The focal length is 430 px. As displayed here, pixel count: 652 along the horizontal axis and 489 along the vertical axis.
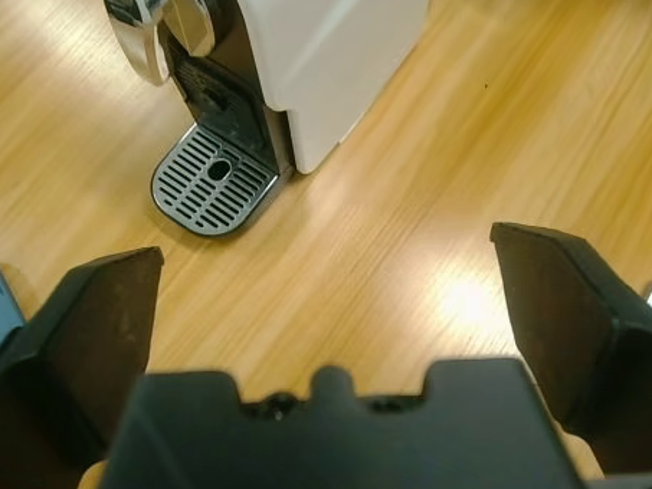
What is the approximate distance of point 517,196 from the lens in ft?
1.17

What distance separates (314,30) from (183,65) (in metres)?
0.09

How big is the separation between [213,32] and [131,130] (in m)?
0.21

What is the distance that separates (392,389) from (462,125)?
0.23 meters

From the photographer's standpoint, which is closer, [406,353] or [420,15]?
[406,353]

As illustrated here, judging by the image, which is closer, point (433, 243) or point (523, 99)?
point (433, 243)

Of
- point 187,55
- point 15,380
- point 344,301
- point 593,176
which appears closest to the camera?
point 15,380

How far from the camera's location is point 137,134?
1.245ft

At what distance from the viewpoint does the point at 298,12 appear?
0.703 ft

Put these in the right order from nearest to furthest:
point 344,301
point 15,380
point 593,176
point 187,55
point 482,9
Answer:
1. point 15,380
2. point 187,55
3. point 344,301
4. point 593,176
5. point 482,9

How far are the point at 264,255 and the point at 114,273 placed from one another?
24.8 centimetres

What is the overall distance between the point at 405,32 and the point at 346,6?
0.12 m

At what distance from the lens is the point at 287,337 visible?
0.32 meters

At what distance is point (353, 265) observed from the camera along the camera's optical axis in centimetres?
33.9

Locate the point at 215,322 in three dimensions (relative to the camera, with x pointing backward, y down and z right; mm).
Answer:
(-326, 61, -85)

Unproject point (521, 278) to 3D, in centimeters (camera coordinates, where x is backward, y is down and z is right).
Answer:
(-10.6, 0.9, 4.9)

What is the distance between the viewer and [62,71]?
40.2 centimetres

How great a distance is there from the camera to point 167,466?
0.04 m

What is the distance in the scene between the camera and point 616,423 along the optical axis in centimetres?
7.8

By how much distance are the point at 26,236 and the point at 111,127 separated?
0.12 meters

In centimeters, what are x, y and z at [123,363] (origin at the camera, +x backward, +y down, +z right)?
(-9.3, 2.6, -4.5)

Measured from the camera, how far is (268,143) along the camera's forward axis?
0.30 m

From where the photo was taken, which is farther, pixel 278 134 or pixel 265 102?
pixel 278 134
